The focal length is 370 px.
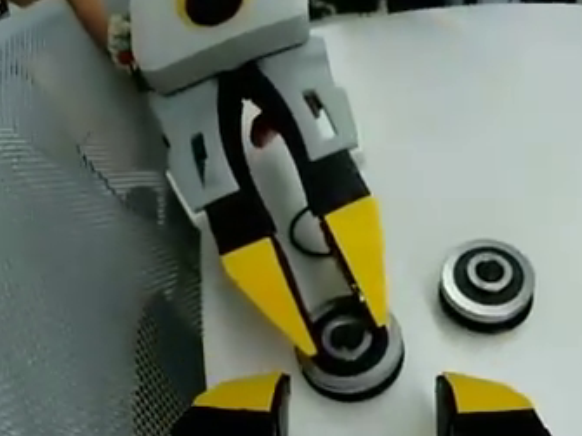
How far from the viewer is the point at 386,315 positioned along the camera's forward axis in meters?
0.13

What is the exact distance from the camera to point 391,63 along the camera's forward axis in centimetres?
36.1

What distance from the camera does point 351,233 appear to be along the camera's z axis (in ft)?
0.44

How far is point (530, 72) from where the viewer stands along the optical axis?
0.29m

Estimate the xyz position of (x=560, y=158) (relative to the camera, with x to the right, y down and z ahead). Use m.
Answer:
(0.179, -0.039, 0.197)

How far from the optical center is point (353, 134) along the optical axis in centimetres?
14.3

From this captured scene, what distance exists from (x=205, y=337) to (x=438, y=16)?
553 millimetres

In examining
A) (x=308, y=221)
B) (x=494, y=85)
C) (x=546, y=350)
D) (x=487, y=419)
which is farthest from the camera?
(x=494, y=85)

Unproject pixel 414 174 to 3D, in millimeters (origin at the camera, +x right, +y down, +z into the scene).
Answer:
(77, -27, 220)

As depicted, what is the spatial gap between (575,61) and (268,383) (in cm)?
44.6

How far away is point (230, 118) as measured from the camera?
170 mm

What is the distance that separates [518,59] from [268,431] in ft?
1.37

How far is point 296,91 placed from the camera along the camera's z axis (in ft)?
0.50

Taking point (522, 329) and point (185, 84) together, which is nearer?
point (522, 329)

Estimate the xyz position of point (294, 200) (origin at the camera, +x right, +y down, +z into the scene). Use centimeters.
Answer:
(0.2, -1.1, 23.0)

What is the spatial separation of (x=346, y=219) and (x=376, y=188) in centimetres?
9.3

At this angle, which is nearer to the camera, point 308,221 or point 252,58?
point 252,58

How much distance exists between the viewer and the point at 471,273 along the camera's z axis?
136 mm

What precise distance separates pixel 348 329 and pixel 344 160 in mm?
65

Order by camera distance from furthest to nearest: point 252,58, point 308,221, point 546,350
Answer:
point 308,221 > point 252,58 > point 546,350

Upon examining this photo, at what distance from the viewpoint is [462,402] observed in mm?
80

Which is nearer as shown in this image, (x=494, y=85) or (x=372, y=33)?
(x=494, y=85)

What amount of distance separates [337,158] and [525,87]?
0.26m
